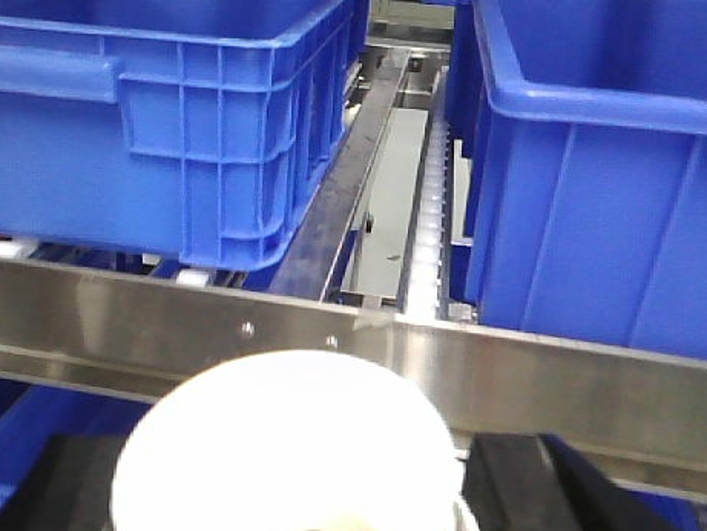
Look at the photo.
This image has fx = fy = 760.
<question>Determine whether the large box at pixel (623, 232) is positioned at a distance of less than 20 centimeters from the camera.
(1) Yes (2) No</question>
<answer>(2)</answer>
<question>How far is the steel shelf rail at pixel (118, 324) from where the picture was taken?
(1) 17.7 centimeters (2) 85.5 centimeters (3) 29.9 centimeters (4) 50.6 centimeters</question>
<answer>(4)</answer>
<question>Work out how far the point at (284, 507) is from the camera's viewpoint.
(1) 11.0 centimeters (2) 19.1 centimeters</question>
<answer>(1)</answer>
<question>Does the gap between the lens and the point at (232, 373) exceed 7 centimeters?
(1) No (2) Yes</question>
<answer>(2)</answer>
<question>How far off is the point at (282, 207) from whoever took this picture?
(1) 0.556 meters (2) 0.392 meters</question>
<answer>(1)</answer>
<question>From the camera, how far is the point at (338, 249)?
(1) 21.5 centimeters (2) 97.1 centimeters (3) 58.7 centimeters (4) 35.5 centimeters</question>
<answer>(3)</answer>
